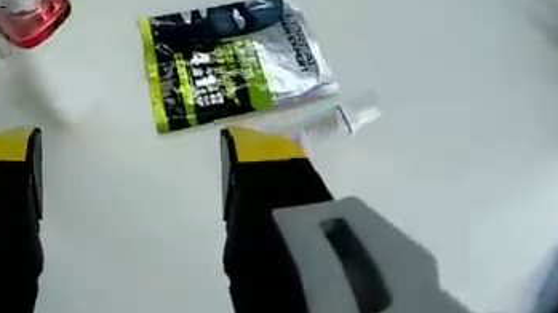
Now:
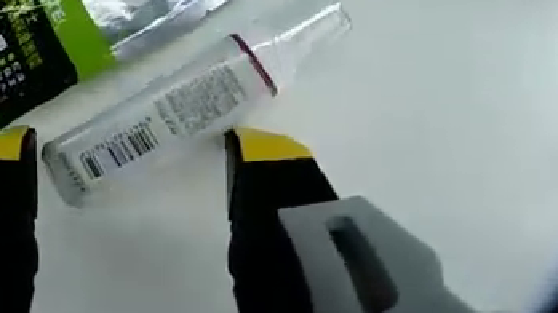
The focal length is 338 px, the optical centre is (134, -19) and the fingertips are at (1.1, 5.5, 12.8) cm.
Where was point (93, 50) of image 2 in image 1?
[265, 99]
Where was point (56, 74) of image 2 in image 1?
[241, 105]
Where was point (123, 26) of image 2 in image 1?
[282, 92]
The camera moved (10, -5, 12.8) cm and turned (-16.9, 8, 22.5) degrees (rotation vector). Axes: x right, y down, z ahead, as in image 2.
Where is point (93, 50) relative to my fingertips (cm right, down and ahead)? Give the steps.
In image 1: (265, 99)
Lens distortion: too large to triangulate
Depth by eye: about 14.0 cm
Right of the camera = (x - centre x) * depth / focal length = (93 - 134) * 14.0 / 338 = -1.7 cm
Down from the camera = (y - centre y) * depth / focal length = (50 - (-19)) * 14.0 / 338 = 2.9 cm
From the fingertips = (right, down, depth) - fingertips = (-1.7, 2.9, 14.0) - (1.1, 5.5, 12.8) = (-2.8, -2.6, 1.2) cm
Between the fingers? no
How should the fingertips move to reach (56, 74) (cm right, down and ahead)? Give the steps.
In image 1: (241, 105)
Lens distortion: too large to triangulate
Depth by eye: about 13.9 cm
Right of the camera: about -3.4 cm
Down from the camera: about 4.0 cm
From the fingertips = (right, down, depth) - fingertips = (-3.4, 4.0, 13.9) - (1.1, 5.5, 12.8) = (-4.5, -1.5, 1.1) cm
Between the fingers? maybe
